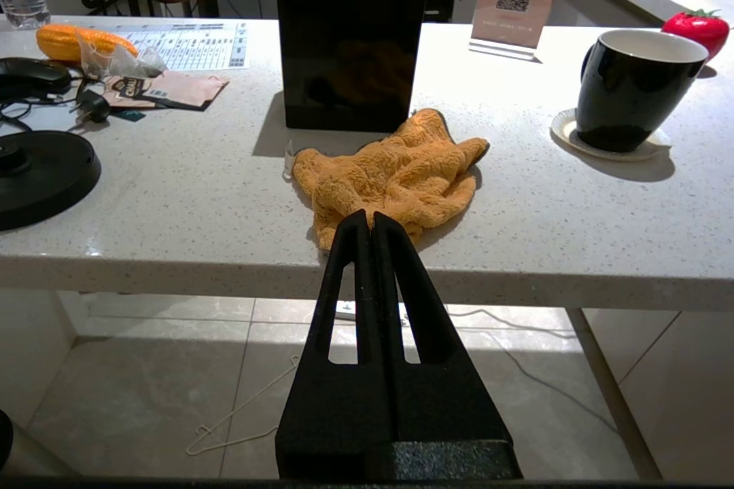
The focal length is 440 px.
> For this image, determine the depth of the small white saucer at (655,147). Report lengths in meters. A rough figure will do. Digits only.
0.47
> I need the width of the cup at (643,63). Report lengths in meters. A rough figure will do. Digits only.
0.10
